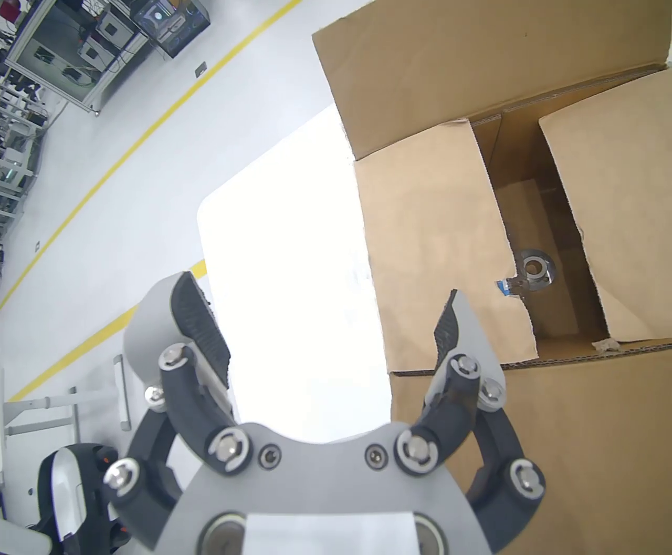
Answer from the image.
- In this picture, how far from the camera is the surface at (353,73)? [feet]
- Somewhere near 0.8 ft.
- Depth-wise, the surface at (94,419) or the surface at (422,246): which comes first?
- It looks like the surface at (422,246) is nearer.
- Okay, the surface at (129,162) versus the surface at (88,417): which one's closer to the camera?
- The surface at (88,417) sits closer.
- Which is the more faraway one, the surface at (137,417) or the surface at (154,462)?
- The surface at (137,417) sits farther back.
